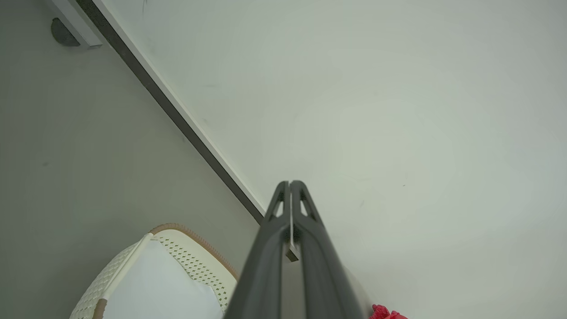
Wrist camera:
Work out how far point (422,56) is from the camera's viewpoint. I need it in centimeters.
Approx. 57.7 centimeters.

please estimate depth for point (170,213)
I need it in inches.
Approx. 23.5 inches.

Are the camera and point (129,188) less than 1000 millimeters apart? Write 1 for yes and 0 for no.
1

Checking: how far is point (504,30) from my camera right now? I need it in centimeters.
Approx. 51.9 centimeters.

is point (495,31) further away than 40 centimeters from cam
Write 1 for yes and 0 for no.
1

